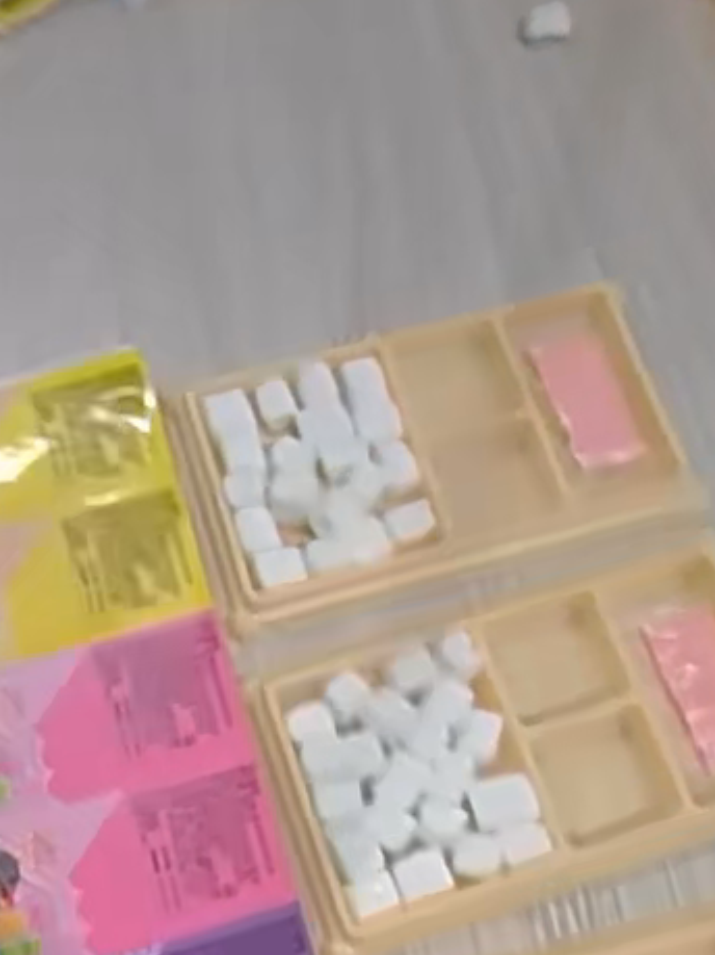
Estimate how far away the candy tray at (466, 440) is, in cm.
36.3
